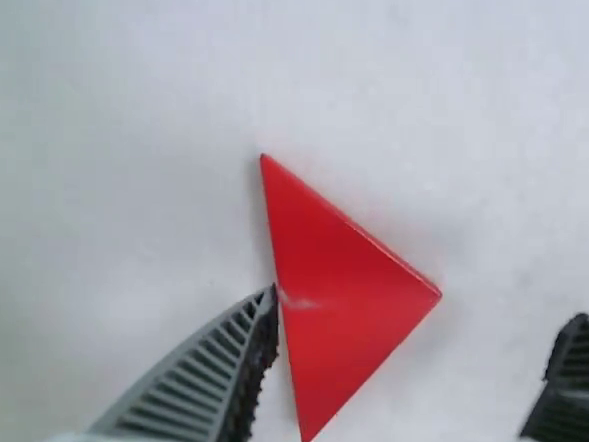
the surface at (25,182) camera range	153 mm.
camera range to the surface at (307,428)	151 mm.
sensor-to-surface at (165,104) distance	144 mm.
estimated 3D distance, the surface at (435,300) to the surface at (144,104)	111 mm.
the surface at (430,165) distance from lens	140 mm.
measured depth of the surface at (144,104)	145 mm.
distance from the surface at (25,182) to the surface at (15,246)	23 mm.
